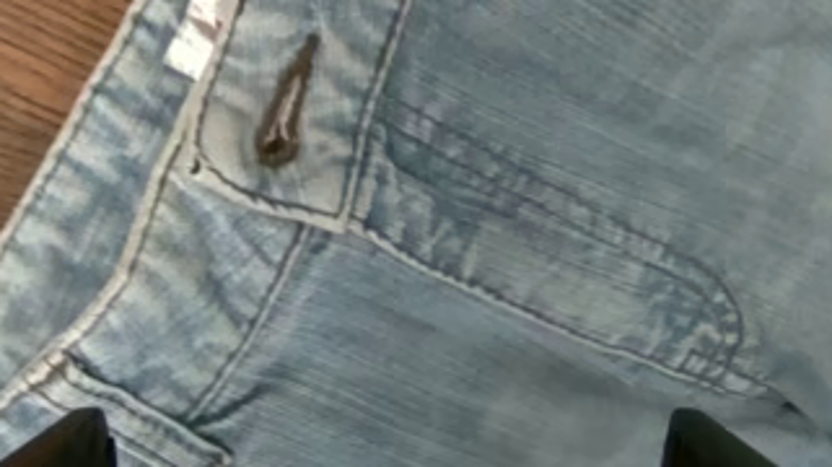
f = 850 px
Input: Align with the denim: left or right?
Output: Right.
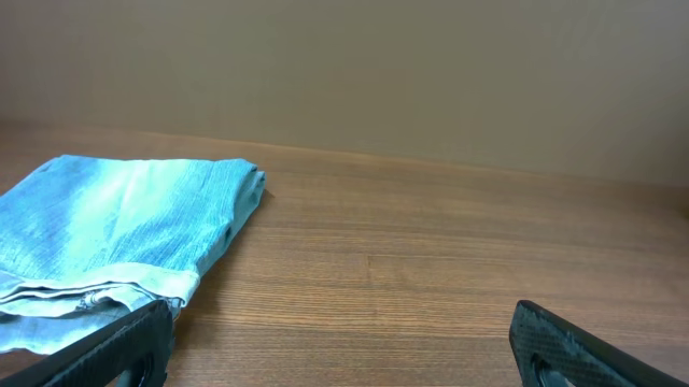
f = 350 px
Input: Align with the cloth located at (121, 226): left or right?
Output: Left.
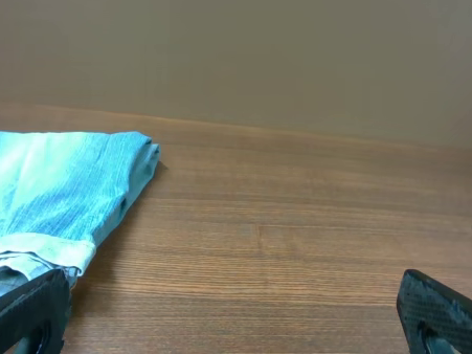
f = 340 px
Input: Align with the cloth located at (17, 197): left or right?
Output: Left.
